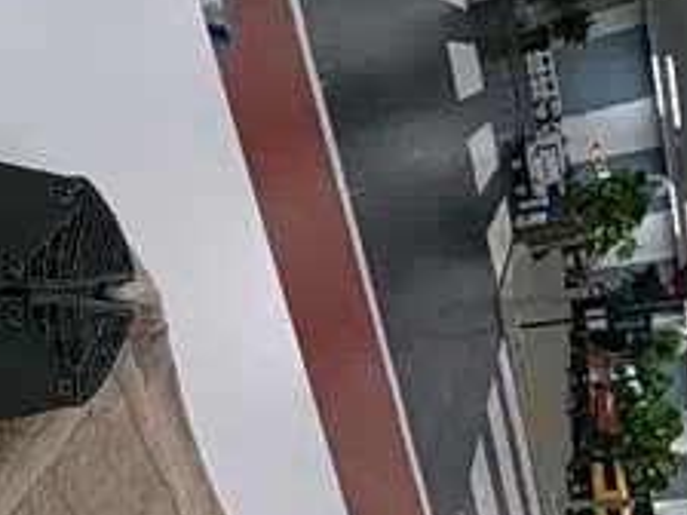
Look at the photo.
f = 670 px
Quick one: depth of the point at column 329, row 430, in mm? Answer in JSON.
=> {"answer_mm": 2481}
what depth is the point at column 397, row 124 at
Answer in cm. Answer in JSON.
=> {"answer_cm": 416.1}
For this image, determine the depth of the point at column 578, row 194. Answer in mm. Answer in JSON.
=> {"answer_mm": 8965}
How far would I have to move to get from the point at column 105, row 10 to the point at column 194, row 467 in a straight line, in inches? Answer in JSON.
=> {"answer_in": 10.7}
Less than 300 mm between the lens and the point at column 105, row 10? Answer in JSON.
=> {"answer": false}
